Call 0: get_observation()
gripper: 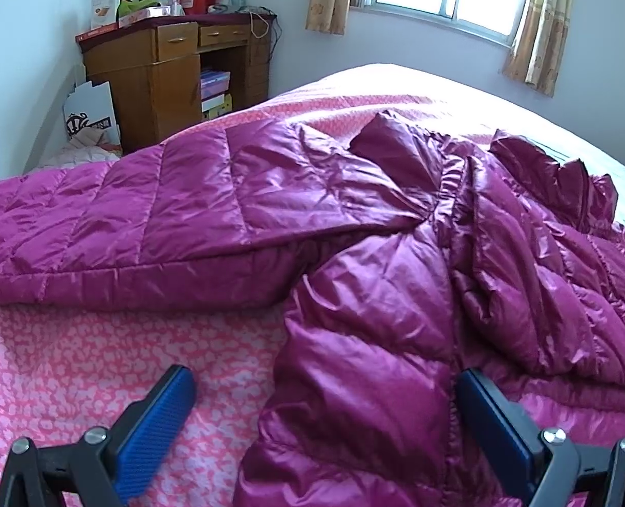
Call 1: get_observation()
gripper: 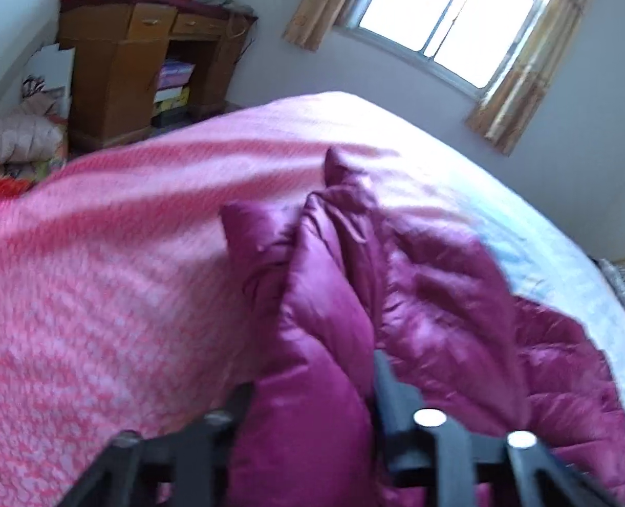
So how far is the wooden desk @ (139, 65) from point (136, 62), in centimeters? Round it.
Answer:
3 centimetres.
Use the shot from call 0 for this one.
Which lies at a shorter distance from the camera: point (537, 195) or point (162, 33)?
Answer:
Point (537, 195).
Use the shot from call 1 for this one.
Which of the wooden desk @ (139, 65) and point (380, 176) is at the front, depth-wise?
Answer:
Point (380, 176).
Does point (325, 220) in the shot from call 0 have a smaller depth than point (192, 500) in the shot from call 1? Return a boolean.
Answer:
False
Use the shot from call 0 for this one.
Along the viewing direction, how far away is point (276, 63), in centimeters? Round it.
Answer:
186 centimetres.
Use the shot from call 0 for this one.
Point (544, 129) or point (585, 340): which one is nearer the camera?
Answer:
Point (585, 340).
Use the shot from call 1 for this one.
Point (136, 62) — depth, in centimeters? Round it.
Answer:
92 centimetres.
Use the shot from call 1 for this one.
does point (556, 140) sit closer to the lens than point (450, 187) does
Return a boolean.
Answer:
False
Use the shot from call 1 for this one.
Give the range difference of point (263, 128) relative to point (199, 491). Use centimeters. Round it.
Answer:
33 centimetres.
